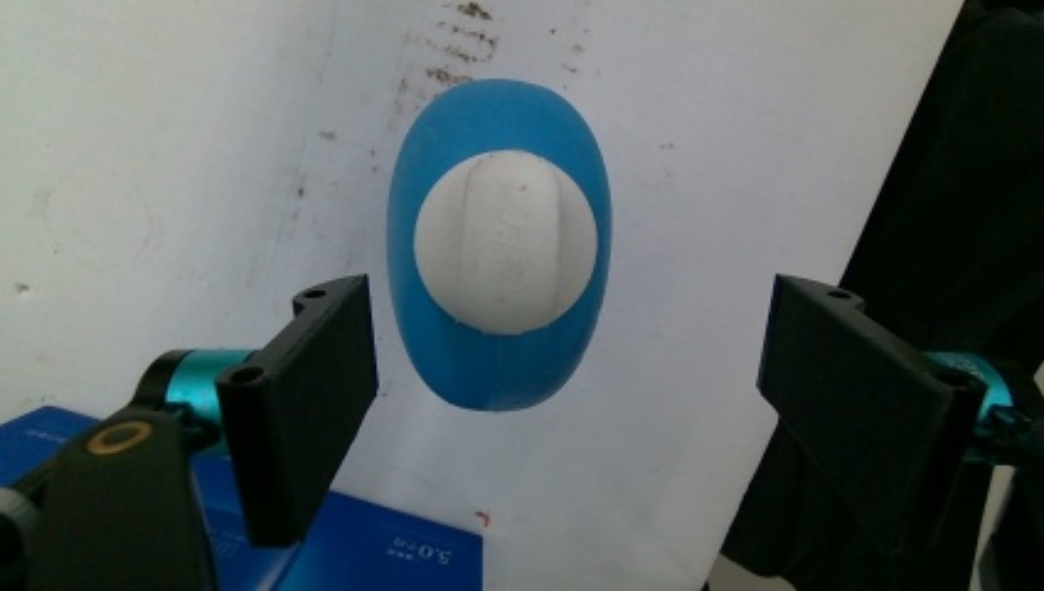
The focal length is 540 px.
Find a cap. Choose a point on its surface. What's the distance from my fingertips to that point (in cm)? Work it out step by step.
Where the fingertips would meet: at (567, 331), depth ≈ 11.4 cm
Cap: at (508, 242), depth ≈ 8.8 cm
Forward = object depth - fingertip depth = 8.8 - 11.4 = -2.6 cm
Right of the fingertips ≈ -1.2 cm
Down from the fingertips ≈ -1.6 cm
Total distance = sqrt(forward^2 + right^2 + down^2) = sqrt((-2.6)^2 + (-1.2)^2 + (-1.6)^2) = 3.3 cm
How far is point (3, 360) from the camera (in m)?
0.28
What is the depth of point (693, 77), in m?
0.28
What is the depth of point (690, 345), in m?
0.30
